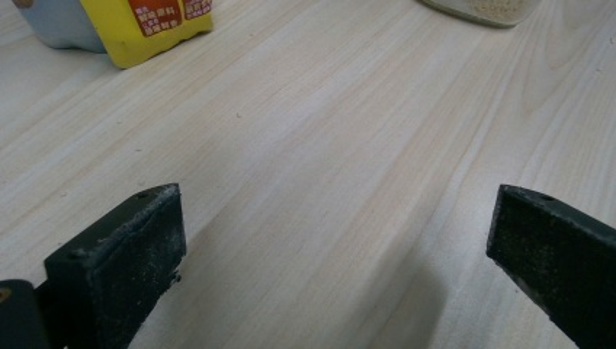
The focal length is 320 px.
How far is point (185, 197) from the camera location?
110mm

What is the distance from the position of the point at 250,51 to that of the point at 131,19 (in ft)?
0.161

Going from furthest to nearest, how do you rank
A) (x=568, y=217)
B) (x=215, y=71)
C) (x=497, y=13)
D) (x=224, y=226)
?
(x=497, y=13) > (x=215, y=71) > (x=224, y=226) > (x=568, y=217)

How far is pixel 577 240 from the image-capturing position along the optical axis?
0.063 meters

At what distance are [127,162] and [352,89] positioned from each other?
0.315 feet

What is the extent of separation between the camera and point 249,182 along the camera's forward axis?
115 mm

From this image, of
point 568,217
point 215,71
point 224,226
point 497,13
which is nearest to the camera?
point 568,217

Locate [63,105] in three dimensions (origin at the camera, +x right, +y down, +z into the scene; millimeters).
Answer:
(-95, -27, 121)

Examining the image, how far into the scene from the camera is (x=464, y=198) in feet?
0.401

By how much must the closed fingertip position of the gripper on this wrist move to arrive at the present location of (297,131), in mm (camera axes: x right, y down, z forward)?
(-14, -25, 14)

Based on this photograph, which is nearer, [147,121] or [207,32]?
[147,121]

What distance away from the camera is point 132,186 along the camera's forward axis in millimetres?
110

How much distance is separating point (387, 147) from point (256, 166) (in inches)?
2.11

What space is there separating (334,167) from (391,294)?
0.161ft

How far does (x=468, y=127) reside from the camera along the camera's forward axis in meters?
0.139

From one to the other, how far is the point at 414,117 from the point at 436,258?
0.062 metres

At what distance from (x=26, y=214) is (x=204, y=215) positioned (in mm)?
56

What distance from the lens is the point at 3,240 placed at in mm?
97

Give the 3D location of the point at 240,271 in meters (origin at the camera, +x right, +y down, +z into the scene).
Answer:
(-0.022, 0.031, 0.101)

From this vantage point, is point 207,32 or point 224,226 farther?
point 207,32

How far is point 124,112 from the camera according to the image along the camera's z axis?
0.122 m

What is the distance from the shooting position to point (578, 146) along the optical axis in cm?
14.2

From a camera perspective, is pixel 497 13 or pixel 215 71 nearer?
pixel 215 71

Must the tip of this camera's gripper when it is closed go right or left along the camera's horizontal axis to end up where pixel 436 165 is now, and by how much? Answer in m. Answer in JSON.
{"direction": "right", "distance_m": 0.043}

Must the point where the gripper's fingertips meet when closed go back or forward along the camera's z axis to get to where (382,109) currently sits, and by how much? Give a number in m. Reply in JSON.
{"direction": "forward", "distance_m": 0.025}

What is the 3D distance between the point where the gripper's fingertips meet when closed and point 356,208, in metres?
0.010

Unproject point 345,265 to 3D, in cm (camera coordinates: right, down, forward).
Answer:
(1.2, 3.0, 10.6)
